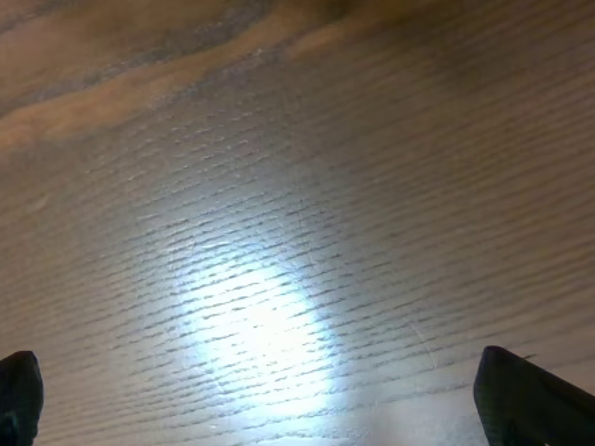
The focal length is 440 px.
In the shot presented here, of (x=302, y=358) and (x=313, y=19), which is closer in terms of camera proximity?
(x=313, y=19)

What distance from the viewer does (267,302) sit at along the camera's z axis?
0.636ft

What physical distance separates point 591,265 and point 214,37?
0.575 feet

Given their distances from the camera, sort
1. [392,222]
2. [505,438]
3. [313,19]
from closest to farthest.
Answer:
[505,438] → [313,19] → [392,222]

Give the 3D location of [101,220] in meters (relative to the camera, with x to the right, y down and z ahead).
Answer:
(-0.083, -0.001, 0.180)

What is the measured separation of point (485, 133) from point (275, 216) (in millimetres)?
85

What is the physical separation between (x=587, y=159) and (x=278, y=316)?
13.6 cm

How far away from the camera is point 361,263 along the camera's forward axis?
0.189 meters

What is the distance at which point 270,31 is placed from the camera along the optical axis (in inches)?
6.24

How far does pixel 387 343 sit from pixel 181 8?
16.1cm

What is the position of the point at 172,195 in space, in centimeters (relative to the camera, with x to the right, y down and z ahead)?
(-5.1, -1.1, 17.7)

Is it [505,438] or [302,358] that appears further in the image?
[302,358]

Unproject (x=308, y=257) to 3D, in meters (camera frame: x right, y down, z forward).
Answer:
(0.004, 0.015, 0.187)

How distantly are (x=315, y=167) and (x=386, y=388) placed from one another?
0.361 feet

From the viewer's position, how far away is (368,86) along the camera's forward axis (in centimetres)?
16.6

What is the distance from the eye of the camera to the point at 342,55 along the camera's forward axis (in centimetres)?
16.2

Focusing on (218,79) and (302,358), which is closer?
(218,79)

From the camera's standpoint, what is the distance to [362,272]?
190 millimetres

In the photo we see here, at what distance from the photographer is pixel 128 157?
0.562ft

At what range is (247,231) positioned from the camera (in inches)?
7.21

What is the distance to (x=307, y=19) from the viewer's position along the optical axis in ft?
0.517

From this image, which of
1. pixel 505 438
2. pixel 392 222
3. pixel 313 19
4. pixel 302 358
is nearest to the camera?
pixel 505 438
